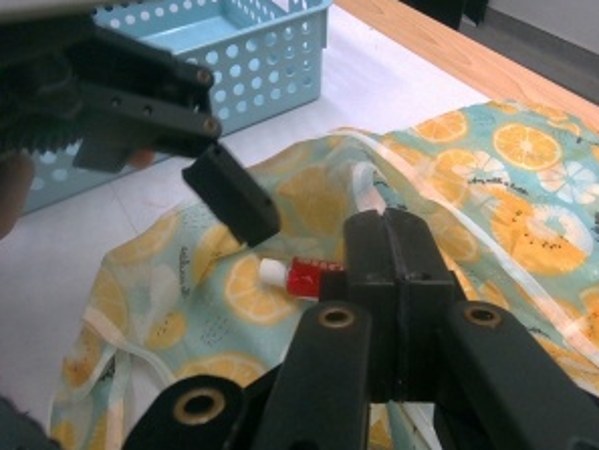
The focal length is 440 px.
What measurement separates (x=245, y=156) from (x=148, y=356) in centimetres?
16.9

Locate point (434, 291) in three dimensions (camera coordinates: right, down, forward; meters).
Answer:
(0.025, 0.012, 0.079)

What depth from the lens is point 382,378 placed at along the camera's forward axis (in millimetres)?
81

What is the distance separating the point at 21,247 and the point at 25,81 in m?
0.202

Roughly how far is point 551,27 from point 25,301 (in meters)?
1.812

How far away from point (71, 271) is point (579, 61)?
5.767 feet

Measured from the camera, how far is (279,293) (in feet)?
0.841

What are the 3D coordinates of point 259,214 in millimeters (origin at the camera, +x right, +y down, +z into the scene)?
(-15, -4, 170)

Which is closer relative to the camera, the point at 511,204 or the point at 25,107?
the point at 25,107

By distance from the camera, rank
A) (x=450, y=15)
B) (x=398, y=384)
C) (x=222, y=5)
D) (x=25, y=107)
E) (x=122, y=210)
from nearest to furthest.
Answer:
(x=398, y=384) → (x=25, y=107) → (x=122, y=210) → (x=222, y=5) → (x=450, y=15)

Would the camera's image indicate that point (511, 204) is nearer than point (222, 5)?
Yes

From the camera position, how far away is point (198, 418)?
57 mm

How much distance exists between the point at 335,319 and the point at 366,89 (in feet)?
1.141

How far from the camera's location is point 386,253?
0.304 ft

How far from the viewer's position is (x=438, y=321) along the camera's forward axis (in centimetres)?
7.8

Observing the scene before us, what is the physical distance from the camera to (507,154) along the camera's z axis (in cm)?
31.3

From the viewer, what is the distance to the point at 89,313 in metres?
0.233

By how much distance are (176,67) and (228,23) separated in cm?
35.0

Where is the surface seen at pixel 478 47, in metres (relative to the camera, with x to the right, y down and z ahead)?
(0.197, -0.195, 0.462)

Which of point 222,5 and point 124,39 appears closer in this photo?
point 124,39

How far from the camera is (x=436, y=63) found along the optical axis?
1.455ft

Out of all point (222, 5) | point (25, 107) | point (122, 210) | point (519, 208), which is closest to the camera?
point (25, 107)

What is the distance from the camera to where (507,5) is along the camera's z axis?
5.307 ft
